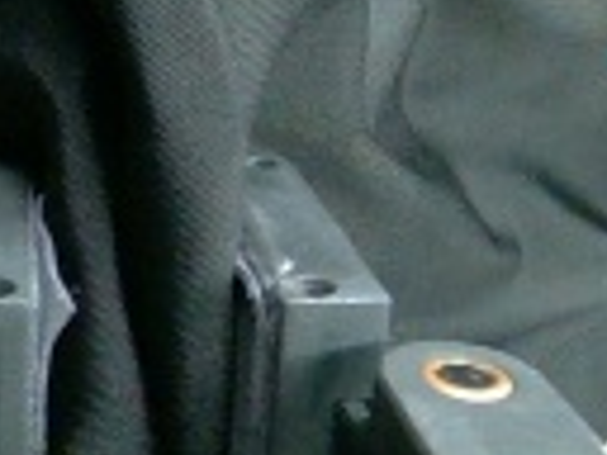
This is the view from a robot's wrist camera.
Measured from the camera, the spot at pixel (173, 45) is three inches away.
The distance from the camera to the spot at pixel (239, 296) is four inches.
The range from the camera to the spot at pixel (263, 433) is three inches.
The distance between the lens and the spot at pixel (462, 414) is three inches.
